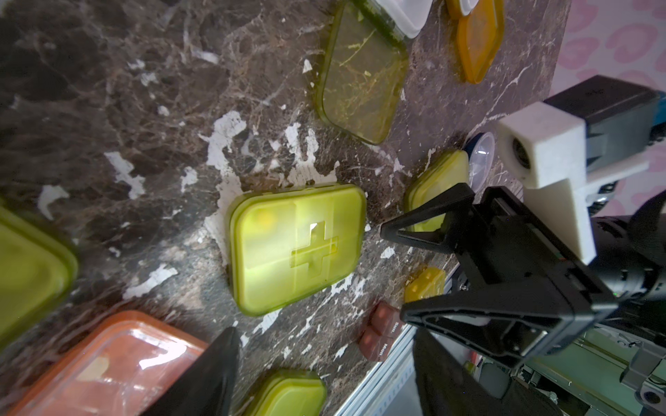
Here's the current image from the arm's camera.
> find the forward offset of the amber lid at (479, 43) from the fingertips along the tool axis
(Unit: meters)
~0.210 m.
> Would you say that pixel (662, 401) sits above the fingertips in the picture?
No.
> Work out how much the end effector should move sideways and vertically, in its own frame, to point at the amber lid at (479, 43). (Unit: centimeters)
15.2 cm to the right, 11.9 cm up.
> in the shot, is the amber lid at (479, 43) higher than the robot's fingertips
Yes.
